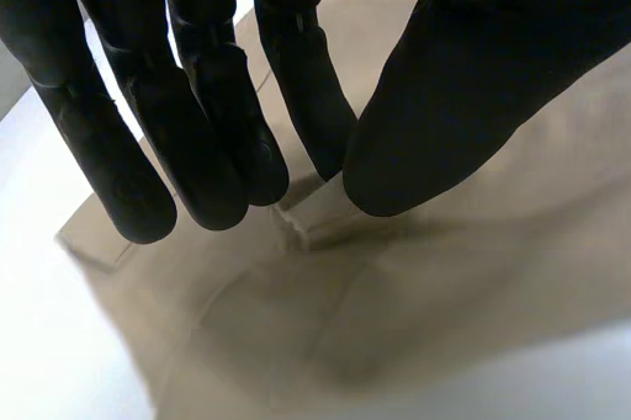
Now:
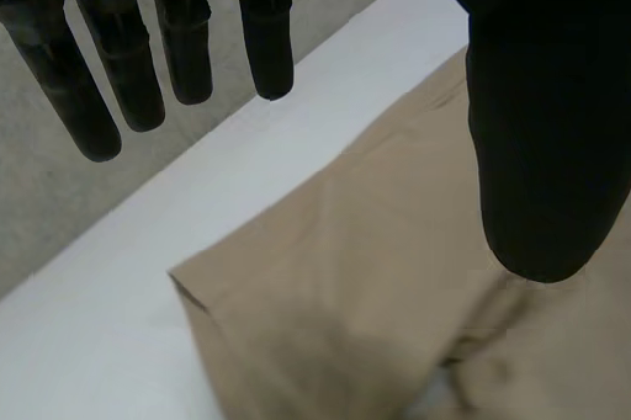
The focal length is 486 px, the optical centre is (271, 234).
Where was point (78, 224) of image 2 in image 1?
out of view
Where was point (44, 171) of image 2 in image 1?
out of view
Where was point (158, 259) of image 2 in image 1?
[28, 231]
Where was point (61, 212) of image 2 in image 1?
out of view
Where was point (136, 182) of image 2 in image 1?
out of view
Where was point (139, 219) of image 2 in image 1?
out of view
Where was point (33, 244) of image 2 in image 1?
out of view
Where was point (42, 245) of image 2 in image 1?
out of view
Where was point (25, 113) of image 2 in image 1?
out of view
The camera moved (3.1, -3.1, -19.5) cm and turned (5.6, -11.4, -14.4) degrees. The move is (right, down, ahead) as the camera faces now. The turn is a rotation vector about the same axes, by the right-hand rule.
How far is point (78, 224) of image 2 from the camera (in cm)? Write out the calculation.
Same point in image 1: out of view, so can't triangulate
Depth ≈ 74.4 cm
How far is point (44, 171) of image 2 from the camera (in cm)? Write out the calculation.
Same point in image 1: out of view, so can't triangulate
Depth ≈ 70.3 cm
